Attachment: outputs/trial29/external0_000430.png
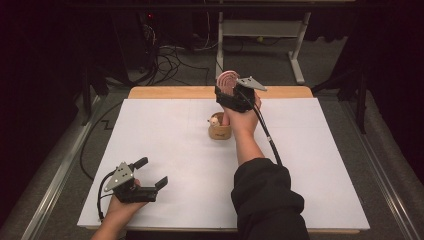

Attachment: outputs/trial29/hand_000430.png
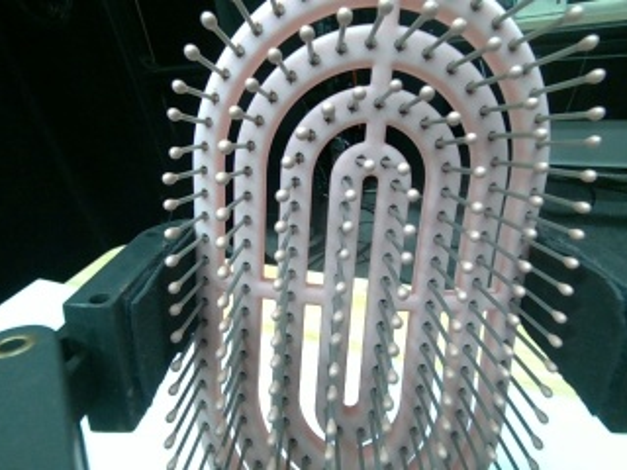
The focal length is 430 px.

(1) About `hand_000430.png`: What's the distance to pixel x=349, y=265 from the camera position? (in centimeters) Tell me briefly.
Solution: Around 9.4 cm.
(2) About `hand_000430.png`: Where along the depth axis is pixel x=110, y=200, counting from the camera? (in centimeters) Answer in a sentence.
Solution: That's 129.5 cm.
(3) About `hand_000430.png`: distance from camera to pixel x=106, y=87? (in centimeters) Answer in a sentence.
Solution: I'd estimate 123.3 cm.
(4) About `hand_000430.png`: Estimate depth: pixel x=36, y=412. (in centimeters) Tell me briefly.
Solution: 5.1 cm.
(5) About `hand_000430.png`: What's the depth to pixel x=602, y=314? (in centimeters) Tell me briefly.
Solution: Approximately 7.2 cm.
